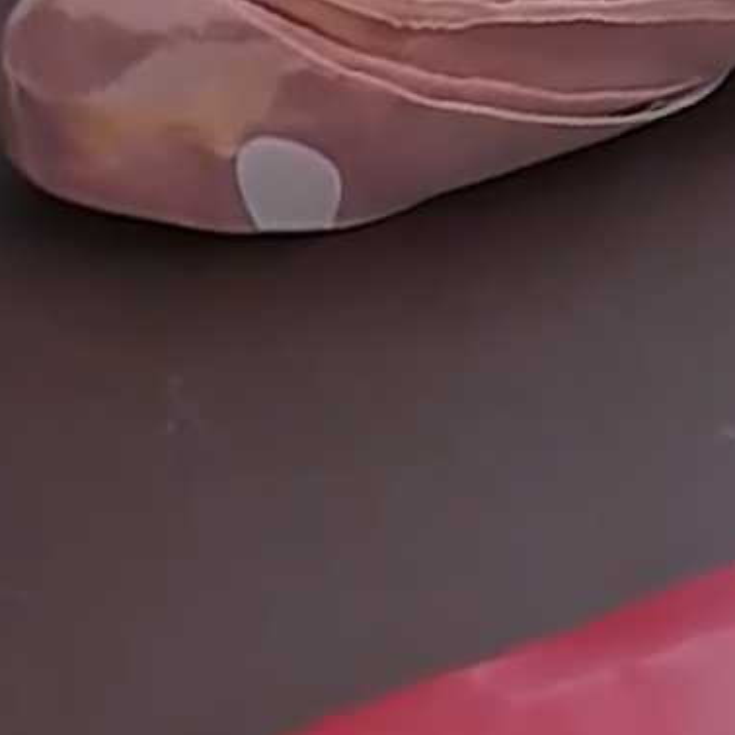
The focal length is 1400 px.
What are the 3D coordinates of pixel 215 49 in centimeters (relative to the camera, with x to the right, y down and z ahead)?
(-3.4, -7.2, 32.4)

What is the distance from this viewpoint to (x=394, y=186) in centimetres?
34.4

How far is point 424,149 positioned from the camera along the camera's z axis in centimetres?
33.0

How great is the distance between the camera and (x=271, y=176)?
328 mm

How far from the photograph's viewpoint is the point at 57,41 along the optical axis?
1.114 ft

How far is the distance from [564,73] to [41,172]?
0.13 m

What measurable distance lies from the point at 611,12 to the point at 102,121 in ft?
0.40

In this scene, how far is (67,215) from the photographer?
1.156 ft

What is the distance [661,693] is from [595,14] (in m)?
0.16

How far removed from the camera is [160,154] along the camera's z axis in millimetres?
336

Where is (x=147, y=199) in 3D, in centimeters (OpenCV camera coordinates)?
(-5.2, -4.0, 34.2)

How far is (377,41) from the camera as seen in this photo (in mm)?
312

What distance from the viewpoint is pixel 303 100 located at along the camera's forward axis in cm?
31.7

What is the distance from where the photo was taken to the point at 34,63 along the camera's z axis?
346 mm

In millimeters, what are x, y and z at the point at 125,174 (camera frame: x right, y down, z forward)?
(-57, -45, 340)
